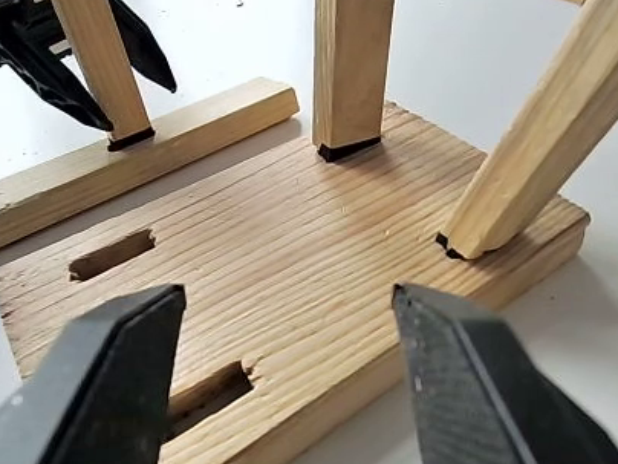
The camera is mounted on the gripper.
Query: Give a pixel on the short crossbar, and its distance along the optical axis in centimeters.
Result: (92, 26), 23.6 centimeters
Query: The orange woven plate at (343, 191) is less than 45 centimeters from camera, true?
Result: I can't spot any orange woven plate.
